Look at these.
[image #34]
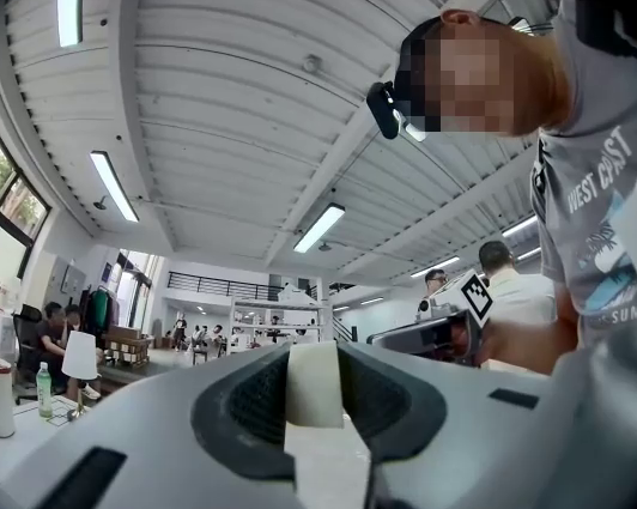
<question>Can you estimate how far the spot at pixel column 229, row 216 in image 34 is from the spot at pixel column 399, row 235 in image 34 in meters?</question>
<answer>2.87</answer>
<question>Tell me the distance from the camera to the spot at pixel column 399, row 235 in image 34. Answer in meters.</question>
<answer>3.14</answer>
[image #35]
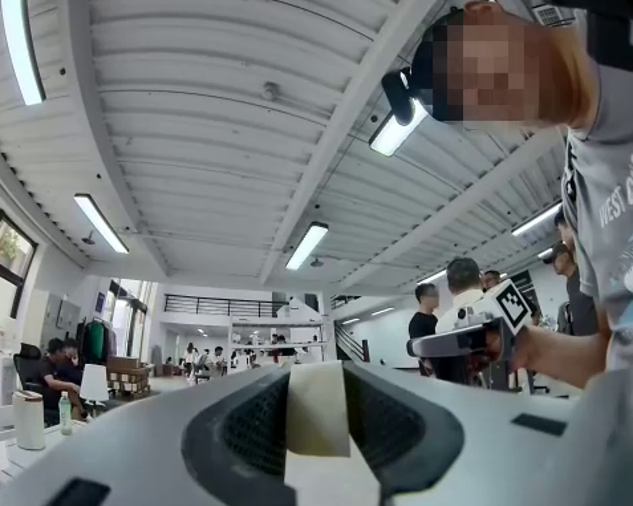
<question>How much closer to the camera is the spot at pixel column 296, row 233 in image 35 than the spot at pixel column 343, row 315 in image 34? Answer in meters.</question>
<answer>4.20</answer>
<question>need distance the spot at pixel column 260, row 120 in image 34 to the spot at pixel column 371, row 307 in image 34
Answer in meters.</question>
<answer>6.29</answer>
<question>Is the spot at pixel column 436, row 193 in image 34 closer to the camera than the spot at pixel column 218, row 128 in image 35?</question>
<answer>no</answer>
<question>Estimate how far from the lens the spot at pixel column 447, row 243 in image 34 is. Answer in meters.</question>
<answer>3.55</answer>
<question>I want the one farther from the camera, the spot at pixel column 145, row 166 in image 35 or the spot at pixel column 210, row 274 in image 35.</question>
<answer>spot at pixel column 210, row 274 in image 35</answer>
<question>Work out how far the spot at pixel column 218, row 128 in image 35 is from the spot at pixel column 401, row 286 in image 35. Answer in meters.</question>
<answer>5.67</answer>
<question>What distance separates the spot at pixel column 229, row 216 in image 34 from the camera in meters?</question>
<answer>2.49</answer>
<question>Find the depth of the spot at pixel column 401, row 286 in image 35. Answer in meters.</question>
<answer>5.59</answer>
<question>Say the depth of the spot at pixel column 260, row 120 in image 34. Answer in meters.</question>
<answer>1.31</answer>
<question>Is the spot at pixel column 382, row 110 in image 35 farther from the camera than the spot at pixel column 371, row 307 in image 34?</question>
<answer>no</answer>
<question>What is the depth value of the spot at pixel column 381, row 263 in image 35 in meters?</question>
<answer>3.77</answer>
